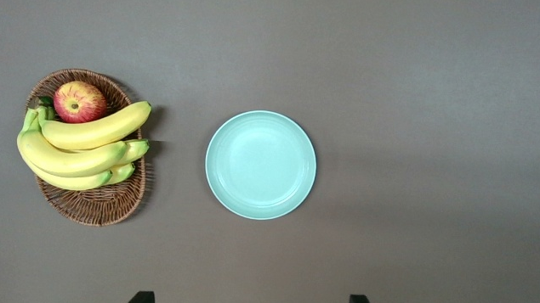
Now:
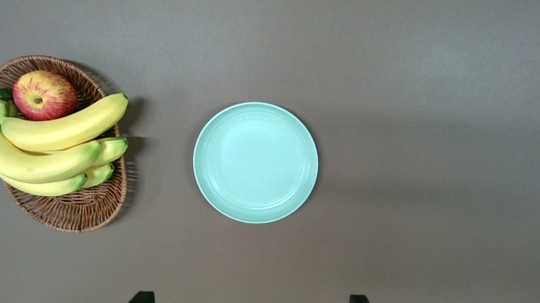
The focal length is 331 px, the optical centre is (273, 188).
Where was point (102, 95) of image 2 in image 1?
[128, 103]
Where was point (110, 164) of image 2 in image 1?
[132, 163]
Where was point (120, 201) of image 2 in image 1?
[138, 198]
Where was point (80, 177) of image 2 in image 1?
[106, 173]
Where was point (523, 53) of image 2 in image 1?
[492, 72]
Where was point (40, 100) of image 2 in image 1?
[76, 106]
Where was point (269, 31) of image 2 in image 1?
[274, 51]
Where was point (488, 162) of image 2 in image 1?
[468, 166]
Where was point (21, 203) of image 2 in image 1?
[49, 198]
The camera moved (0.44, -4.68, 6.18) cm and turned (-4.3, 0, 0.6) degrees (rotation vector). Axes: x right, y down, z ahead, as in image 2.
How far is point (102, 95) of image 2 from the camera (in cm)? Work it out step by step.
Match in image 1: (128, 103)
Lens distortion: small
With the camera's turn undone = (128, 103) rotated by (4.3, 0, -0.6) degrees = (124, 78)
Disparity in x = 124 − 102 = 22 px
Pixels from centre = 124 − 273 = -149 px
Depth = (focal length × move right − pixels from centre × move ahead) ÷ disparity = (331 × 0.44 − (-149) × 6.18) ÷ 22 = (145.64 − (-920.82)) ÷ 22 = 1066.46 ÷ 22 = 48.5 cm
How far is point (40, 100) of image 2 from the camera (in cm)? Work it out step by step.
Match in image 1: (76, 106)
Lens distortion: small
With the camera's turn undone = (76, 106) rotated by (4.3, 0, -0.6) degrees = (71, 81)
Disparity in x = 71 − 40 = 31 px
Pixels from centre = 71 − 273 = -202 px
Depth = (focal length × move right − pixels from centre × move ahead) ÷ disparity = (331 × 0.44 − (-202) × 6.18) ÷ 31 = (145.64 − (-1248.36)) ÷ 31 = 1394 ÷ 31 = 45.0 cm
